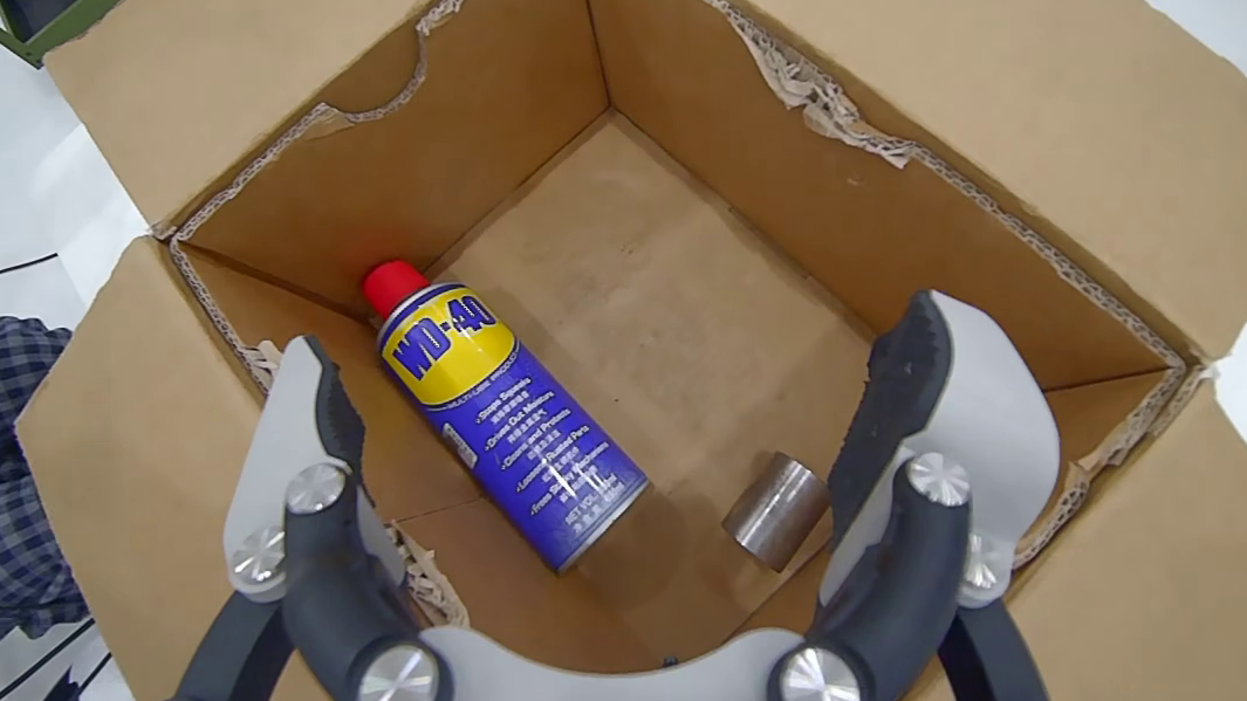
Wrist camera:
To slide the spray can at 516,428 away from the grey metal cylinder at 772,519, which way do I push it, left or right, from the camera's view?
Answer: Left.
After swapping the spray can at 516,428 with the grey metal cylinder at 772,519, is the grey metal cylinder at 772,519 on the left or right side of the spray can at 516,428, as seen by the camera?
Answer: Left.
